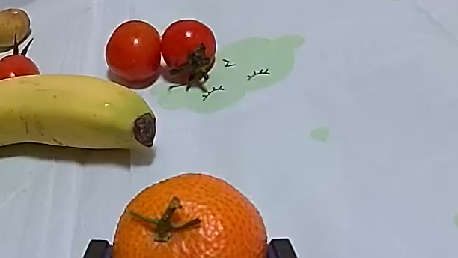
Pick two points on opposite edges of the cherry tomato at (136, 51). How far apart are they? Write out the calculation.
True size ≈ 2.7 cm
Edges: (105, 51), (159, 51)
Size in pixels = 159 − 105 = 54 px
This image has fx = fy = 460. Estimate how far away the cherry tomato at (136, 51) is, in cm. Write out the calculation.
Depth = focal length × true size ÷ size in pixels = 460 × 2.7 ÷ 54 = 23.0 cm
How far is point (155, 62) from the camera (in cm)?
21.7
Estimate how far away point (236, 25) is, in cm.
24.2
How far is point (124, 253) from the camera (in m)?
0.109
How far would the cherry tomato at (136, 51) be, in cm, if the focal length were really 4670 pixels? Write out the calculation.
Depth = focal length × true size ÷ size in pixels = 4670 × 2.7 ÷ 54 = 233.5 cm
